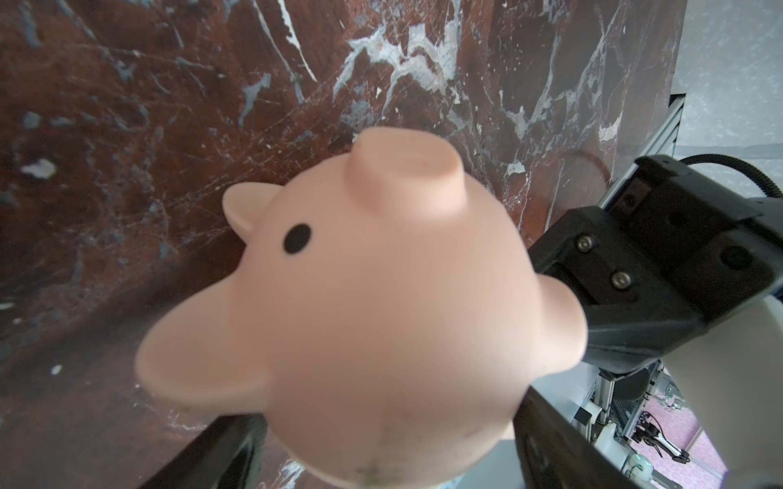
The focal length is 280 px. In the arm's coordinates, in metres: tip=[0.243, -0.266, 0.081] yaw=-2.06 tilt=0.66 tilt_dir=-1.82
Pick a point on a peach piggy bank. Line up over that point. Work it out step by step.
Peach piggy bank: pixel (316, 320)
Going straight down, the gripper lands at: (390, 398)
Gap right in the picture ≈ -0.026 m
Gap up in the picture ≈ 0.044 m
Picture right, in the arm's axes = (cos(yaw), sin(yaw)) = (cos(-2.06), sin(-2.06)) = (-0.470, -0.883)
Picture up, in the arm's axes = (-sin(yaw), cos(yaw)) = (0.883, -0.470)
Move = gap right × picture right + gap up × picture up = -0.026 × (-0.470, -0.883) + 0.044 × (0.883, -0.470) = (0.051, 0.002) m
Target = tip + move = (0.243, -0.266) + (0.051, 0.002) = (0.294, -0.264) m
Length of the move = √(0.051² + 0.002²) = 0.051 m
Lined up before the move (within 0.02 m)? 0.051 ≥ 0.02, so no
